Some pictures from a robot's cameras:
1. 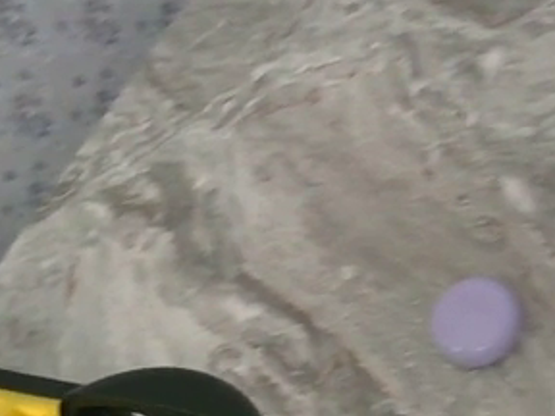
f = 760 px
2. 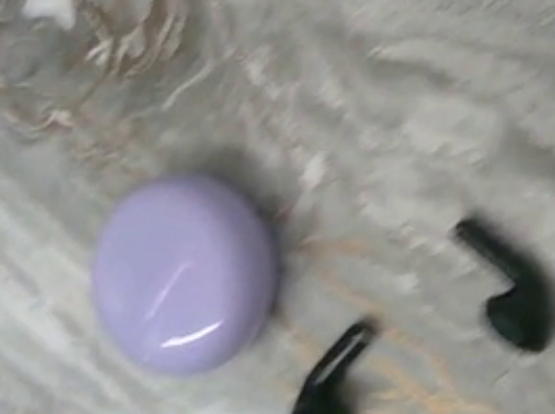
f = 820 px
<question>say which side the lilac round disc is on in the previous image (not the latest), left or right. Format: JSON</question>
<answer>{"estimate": "right"}</answer>
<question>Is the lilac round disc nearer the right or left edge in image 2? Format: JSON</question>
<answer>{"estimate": "left"}</answer>
